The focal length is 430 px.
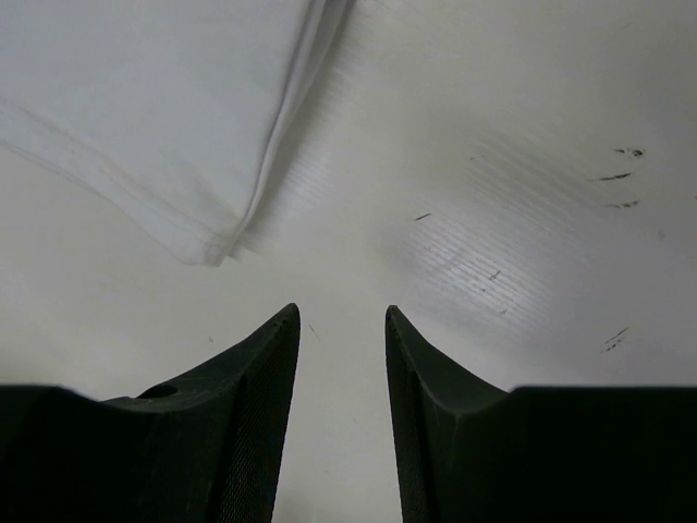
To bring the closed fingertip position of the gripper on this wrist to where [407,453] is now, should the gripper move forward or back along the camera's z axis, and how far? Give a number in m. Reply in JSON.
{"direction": "back", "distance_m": 0.067}

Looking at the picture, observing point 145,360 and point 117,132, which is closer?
point 117,132

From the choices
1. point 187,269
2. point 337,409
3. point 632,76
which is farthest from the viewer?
point 337,409

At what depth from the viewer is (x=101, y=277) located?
26.4cm

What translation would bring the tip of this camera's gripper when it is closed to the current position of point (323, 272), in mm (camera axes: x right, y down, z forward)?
(-12, -11, 78)

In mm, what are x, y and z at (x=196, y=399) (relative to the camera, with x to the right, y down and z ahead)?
(-27, 23, 70)

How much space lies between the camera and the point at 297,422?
0.986ft

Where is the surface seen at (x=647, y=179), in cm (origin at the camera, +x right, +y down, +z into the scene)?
(11.7, -3.2, 17.1)

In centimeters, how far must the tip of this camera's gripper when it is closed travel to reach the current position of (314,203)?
7.5

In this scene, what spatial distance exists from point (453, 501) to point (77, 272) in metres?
0.283

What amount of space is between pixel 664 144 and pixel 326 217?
14.4 cm

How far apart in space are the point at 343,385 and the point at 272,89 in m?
0.178

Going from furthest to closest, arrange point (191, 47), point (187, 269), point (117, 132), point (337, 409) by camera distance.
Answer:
point (337, 409)
point (187, 269)
point (117, 132)
point (191, 47)

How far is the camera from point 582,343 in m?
0.219

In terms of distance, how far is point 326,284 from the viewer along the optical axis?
0.759 ft

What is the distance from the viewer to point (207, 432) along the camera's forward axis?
0.203 feet

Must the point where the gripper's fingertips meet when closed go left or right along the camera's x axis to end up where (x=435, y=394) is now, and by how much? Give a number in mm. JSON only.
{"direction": "right", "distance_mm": 19}

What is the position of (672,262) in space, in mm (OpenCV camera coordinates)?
(139, 2, 187)

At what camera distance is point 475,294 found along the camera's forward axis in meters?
0.216

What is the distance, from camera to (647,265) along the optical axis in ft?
0.623

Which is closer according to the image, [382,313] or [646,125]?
[646,125]

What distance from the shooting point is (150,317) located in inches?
10.81

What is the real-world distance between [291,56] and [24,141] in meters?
0.155

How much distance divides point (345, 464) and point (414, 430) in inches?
10.83

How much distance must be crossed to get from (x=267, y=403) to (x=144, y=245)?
0.180 metres

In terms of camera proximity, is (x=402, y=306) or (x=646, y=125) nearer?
(x=646, y=125)

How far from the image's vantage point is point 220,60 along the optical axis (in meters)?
0.179
